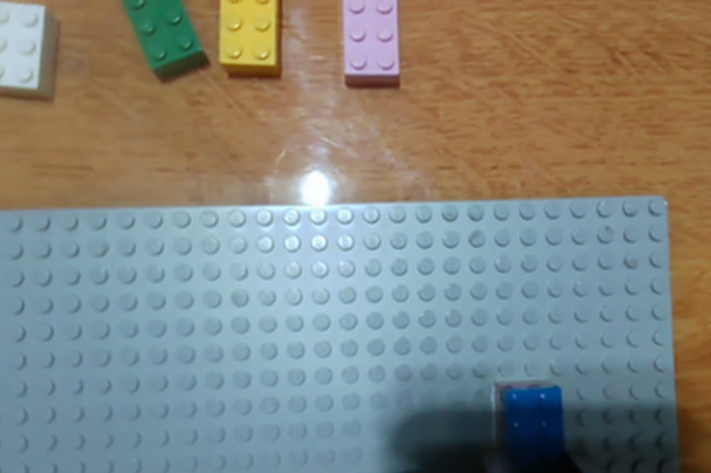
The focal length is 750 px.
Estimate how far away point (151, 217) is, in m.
0.222
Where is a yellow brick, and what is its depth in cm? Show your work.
Pixel: (250, 37)
Edge pixels: (219, 38), (280, 38)
Apparent size = 280 − 219 = 61 px
Physical size ≈ 1.8 cm
Depth = focal length × physical size / apparent size = 750 × 1.8 / 61 = 22.1 cm
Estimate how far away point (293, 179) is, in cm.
22.7
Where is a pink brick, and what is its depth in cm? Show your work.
Pixel: (372, 38)
Edge pixels: (344, 42), (397, 42)
Apparent size = 397 − 344 = 53 px
Physical size ≈ 1.5 cm
Depth = focal length × physical size / apparent size = 750 × 1.5 / 53 = 21.2 cm
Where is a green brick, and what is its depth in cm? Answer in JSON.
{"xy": [164, 37], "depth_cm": 21.6}
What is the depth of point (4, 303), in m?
0.220
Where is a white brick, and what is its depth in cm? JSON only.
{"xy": [15, 45], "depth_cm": 21.3}
